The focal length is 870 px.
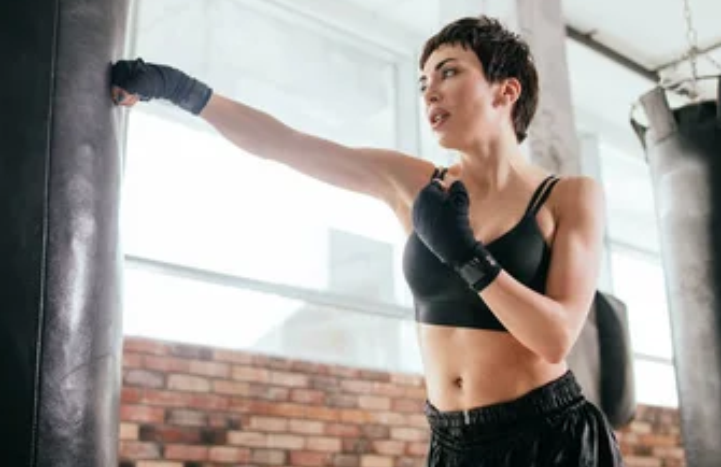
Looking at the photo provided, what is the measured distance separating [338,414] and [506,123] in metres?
2.97

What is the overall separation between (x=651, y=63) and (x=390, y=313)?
2.81 meters

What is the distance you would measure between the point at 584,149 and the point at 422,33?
1.95 metres

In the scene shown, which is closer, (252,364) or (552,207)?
(552,207)

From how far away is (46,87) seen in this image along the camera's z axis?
1367 millimetres

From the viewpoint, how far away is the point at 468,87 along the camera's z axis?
1.98 meters

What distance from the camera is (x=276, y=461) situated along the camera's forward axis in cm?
440

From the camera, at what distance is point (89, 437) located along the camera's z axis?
1.30 m

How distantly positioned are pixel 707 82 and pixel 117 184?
19.7 ft

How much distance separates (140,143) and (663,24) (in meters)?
3.62

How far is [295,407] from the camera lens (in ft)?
14.9

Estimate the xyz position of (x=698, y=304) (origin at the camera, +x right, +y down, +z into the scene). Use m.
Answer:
(1.18, 0.24, 3.23)

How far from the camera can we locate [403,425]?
16.7 feet

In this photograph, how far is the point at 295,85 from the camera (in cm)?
529

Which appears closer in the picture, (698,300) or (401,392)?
(698,300)

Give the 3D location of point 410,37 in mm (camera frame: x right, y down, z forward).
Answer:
(338, -1343, 5941)

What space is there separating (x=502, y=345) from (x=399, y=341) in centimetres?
363

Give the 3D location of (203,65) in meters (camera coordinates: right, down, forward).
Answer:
(-0.88, -0.94, 4.77)

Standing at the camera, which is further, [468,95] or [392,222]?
[392,222]

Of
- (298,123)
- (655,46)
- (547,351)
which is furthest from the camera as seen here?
(655,46)

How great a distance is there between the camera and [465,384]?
1.81 m

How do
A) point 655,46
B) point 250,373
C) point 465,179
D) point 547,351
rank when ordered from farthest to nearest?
point 655,46 > point 250,373 > point 465,179 > point 547,351

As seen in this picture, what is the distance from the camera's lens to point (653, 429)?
7034 millimetres
